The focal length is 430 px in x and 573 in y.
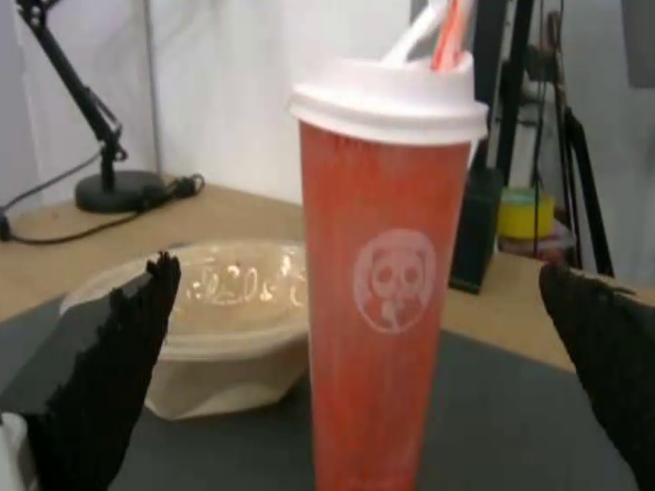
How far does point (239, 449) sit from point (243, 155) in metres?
0.59

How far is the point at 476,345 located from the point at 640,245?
2415 millimetres

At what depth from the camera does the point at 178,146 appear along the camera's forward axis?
904 millimetres

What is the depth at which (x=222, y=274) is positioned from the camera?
0.37m

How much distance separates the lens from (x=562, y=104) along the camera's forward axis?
2145mm

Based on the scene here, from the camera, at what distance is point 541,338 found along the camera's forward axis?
42.6cm

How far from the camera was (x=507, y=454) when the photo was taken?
0.980 feet

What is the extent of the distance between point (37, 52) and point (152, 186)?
535 mm

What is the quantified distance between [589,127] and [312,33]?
2.14 m

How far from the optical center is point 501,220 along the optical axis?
83.2 centimetres

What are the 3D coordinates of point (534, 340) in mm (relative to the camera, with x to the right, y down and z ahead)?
(204, 71, 423)

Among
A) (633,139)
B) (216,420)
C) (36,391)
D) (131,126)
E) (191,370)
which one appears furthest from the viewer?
(633,139)

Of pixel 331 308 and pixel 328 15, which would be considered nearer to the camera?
pixel 331 308

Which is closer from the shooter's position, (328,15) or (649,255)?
(328,15)

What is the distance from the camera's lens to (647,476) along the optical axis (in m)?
0.09

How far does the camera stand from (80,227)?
25.14 inches

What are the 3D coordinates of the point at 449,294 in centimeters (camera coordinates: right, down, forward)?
(14.4, 4.4, 50.5)

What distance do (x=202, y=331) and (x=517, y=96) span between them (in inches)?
43.16

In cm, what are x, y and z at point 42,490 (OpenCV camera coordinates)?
(-4.8, 3.1, 7.0)

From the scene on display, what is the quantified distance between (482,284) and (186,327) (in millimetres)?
356

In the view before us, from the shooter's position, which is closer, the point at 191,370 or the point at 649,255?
the point at 191,370

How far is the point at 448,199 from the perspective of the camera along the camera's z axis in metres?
0.19

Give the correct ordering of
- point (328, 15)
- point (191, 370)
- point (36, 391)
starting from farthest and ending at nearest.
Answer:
point (328, 15) → point (191, 370) → point (36, 391)
